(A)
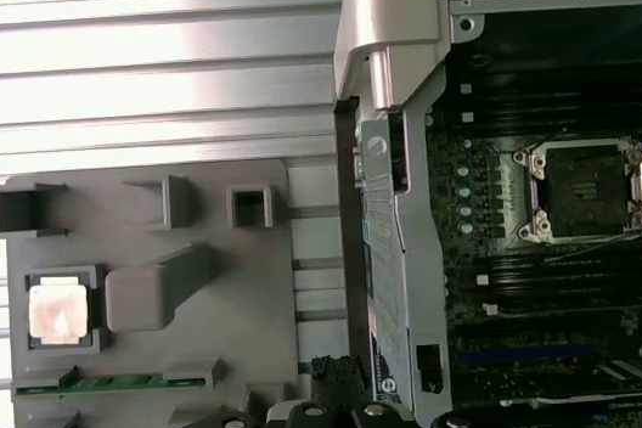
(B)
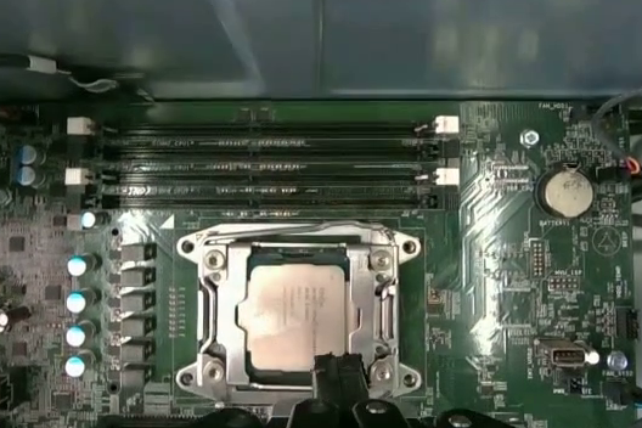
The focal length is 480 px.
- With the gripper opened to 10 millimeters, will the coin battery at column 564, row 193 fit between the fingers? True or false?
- false
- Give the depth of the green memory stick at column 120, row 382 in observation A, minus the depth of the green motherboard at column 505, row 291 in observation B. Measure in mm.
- 148 millimeters
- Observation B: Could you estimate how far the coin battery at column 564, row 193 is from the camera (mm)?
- ~200 millimeters
